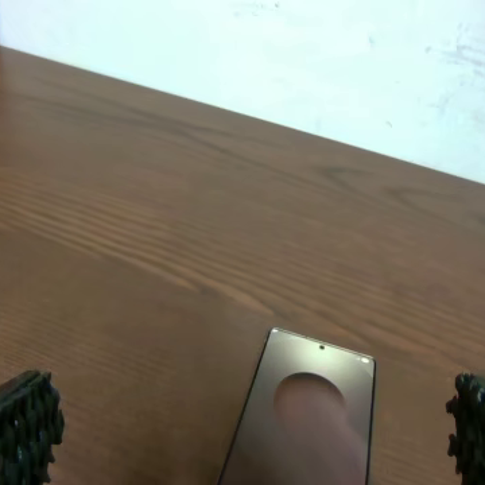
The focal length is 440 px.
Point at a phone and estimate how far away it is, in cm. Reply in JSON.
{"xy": [299, 445], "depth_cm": 24.9}
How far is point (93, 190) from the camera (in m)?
0.407
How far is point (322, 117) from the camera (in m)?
0.589
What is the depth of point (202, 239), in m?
0.382
